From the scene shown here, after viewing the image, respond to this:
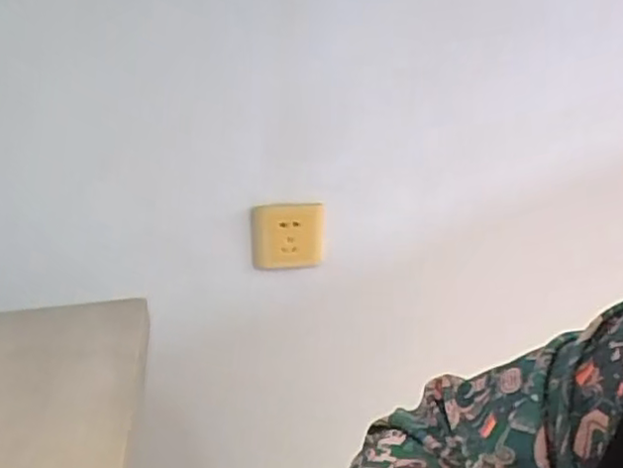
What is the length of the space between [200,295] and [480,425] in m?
0.600

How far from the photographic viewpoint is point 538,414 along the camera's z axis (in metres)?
0.275

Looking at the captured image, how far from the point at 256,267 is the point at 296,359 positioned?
19.3 centimetres

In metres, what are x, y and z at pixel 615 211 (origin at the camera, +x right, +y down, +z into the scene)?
(0.421, -0.031, 0.931)

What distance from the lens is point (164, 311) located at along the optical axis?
0.862 m

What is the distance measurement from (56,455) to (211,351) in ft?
1.732

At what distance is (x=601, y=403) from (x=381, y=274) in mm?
662

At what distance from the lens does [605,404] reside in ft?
0.833

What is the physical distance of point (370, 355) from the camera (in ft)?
3.231

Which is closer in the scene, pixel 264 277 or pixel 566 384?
pixel 566 384

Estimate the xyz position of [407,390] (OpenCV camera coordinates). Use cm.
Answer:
(14.9, 24.2, 102.9)

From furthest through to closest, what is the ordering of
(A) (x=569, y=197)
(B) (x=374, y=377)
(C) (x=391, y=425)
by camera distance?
1. (B) (x=374, y=377)
2. (A) (x=569, y=197)
3. (C) (x=391, y=425)

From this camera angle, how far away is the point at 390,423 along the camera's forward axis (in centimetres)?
33.5

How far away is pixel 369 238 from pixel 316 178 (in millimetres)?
149

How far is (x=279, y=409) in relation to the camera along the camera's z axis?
0.978 meters

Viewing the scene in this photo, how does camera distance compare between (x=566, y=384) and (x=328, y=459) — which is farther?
(x=328, y=459)

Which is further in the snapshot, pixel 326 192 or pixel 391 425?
pixel 326 192

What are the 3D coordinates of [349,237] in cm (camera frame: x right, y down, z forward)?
(4.9, 0.5, 85.9)

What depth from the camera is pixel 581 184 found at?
890 millimetres

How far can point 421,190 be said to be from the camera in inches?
32.33

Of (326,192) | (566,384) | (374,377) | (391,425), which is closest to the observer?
(566,384)

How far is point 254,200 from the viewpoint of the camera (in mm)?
781

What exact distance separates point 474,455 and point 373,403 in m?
0.754
